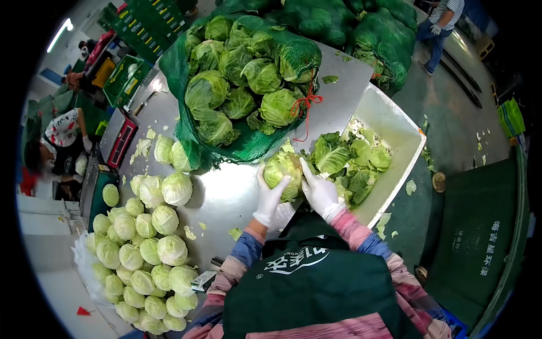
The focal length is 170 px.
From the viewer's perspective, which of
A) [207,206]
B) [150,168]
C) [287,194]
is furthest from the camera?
[150,168]

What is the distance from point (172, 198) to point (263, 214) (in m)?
0.36

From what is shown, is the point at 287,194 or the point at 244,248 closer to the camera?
the point at 244,248

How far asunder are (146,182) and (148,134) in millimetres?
332

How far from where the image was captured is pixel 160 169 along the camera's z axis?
26.69 inches

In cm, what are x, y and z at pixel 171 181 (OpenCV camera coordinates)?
(-37.3, 3.1, 52.3)

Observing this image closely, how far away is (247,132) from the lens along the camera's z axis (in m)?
0.64

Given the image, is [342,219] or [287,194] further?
[287,194]

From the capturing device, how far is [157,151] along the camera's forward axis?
570 millimetres

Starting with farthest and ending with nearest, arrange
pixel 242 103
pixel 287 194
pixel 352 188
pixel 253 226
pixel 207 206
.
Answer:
pixel 352 188 > pixel 207 206 > pixel 242 103 > pixel 287 194 > pixel 253 226

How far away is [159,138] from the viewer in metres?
0.70

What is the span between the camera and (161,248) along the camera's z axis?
486mm

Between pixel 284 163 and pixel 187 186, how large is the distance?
38.5 cm

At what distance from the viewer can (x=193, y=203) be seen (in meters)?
0.63

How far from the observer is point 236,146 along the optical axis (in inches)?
24.81

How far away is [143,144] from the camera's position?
0.69m

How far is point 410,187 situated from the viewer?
4.080 feet

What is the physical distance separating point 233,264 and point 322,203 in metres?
0.25

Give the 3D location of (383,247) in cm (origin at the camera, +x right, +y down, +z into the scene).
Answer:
(23.2, 16.6, 30.5)

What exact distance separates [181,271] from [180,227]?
0.627 ft

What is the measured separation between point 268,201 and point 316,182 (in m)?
0.12

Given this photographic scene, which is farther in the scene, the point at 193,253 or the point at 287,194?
the point at 193,253

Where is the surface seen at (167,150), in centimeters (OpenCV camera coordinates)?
(-44.2, -8.7, 58.6)
